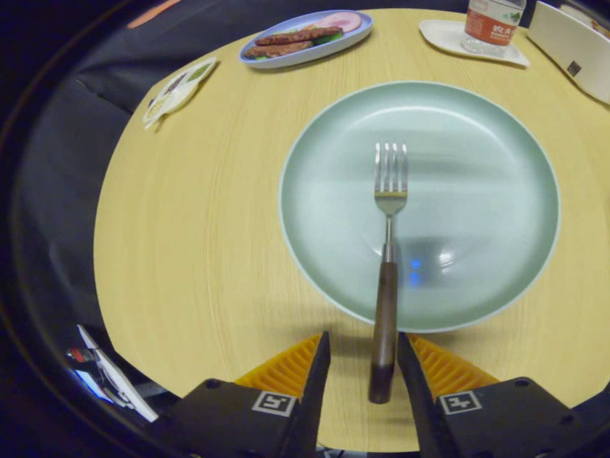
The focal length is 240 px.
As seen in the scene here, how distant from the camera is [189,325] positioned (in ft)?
0.716

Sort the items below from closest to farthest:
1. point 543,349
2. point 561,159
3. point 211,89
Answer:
point 543,349 → point 561,159 → point 211,89

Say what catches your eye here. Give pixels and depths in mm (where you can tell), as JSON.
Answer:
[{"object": "fork", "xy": [387, 257], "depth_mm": 143}, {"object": "pale green plate", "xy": [493, 206], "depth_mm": 133}, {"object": "water bottle", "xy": [493, 10]}]

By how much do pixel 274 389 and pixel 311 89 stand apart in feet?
0.957

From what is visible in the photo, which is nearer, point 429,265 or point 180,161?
point 429,265

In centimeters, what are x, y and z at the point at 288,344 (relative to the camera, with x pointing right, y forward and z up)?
(-1.9, 17.5, -10.7)

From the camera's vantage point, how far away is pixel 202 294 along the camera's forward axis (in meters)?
0.215

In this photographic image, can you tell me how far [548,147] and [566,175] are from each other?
37mm

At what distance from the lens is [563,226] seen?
10.7cm

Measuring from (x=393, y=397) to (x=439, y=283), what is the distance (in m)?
0.118

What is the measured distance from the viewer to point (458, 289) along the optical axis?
0.434 ft

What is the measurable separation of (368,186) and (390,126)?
65 mm

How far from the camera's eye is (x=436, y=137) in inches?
6.22

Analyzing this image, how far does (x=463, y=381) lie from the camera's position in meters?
0.065

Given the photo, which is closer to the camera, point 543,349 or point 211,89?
point 543,349

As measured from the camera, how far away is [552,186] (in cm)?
9.8

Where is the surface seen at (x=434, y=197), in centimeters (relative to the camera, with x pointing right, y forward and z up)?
(9.1, 15.2, 2.6)

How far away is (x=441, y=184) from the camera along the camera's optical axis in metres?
0.151
